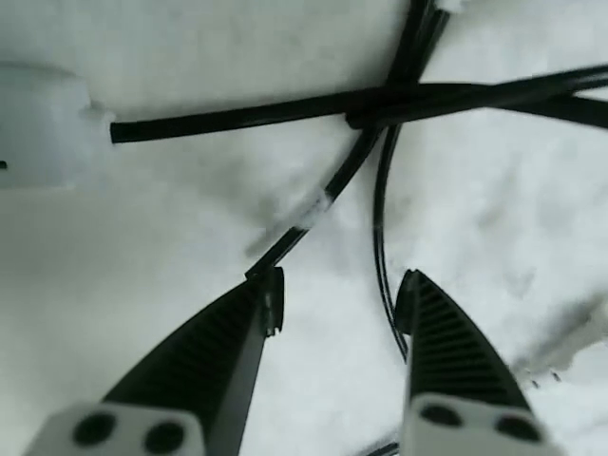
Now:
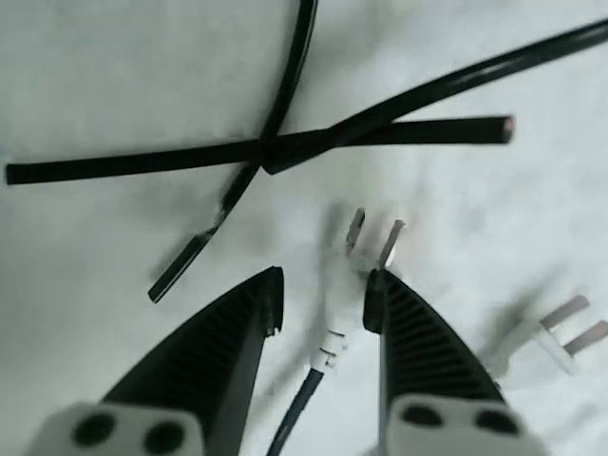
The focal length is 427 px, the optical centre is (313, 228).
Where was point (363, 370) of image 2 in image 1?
hidden
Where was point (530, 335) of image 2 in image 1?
[597, 336]
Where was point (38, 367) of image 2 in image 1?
[119, 325]
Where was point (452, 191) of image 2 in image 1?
[543, 188]
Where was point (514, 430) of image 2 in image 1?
on the gripper
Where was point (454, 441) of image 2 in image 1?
on the gripper
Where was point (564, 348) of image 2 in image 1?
out of view
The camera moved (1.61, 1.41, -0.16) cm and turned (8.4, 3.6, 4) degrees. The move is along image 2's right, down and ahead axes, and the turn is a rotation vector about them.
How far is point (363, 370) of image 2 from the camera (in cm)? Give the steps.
In image 1: hidden, so can't triangulate
Depth by eye ≈ 14.7 cm
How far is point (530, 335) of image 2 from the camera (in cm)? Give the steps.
In image 1: (597, 336)
Lens distortion: small
With the camera's turn undone = (597, 336) rotated by (-8.4, -3.6, -4) degrees = (580, 380)
Shift in x = 580 - 530 = 50 px
Pixels from centre = 580 - 313 = 267 px
Depth = (focal length * move right - pixels from centre * move ahead) / shift = (427 * 1.61 - 267 * (-0.16)) / 50 = (687.47 - (-42.72)) / 50 = 730.19 / 50 = 14.6 cm
